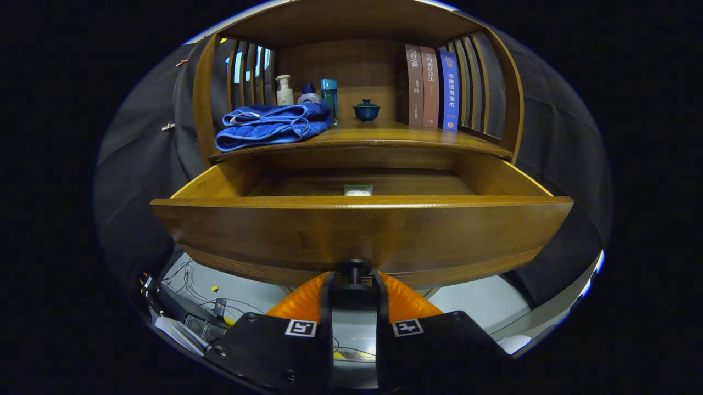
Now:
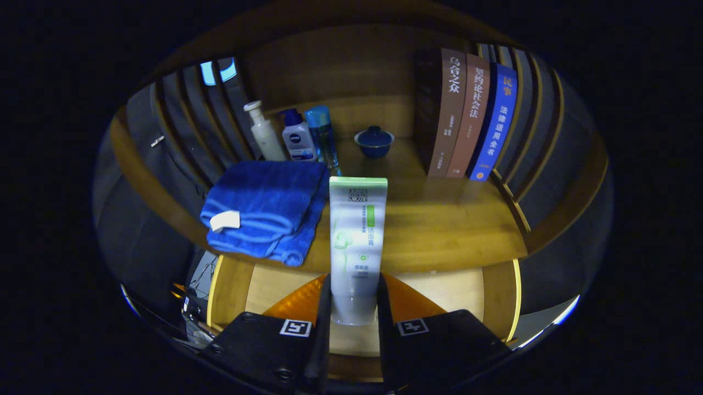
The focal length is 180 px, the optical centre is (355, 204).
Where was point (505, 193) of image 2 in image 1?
[473, 132]
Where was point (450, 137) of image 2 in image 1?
[418, 94]
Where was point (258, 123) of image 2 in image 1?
[283, 88]
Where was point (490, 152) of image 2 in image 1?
[451, 105]
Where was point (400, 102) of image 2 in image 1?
[385, 91]
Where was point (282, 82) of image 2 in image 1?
[302, 74]
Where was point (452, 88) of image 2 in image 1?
[413, 64]
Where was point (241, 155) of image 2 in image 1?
hidden
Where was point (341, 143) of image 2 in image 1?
[339, 118]
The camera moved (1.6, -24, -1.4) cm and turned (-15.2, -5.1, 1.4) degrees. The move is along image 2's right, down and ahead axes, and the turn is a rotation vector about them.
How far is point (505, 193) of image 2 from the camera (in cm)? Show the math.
In image 1: (473, 132)
Lens distortion: too large to triangulate
Estimated depth: about 23.5 cm
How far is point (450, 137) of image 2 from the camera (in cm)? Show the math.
In image 1: (418, 94)
Lens distortion: too large to triangulate
Estimated depth: about 22.3 cm
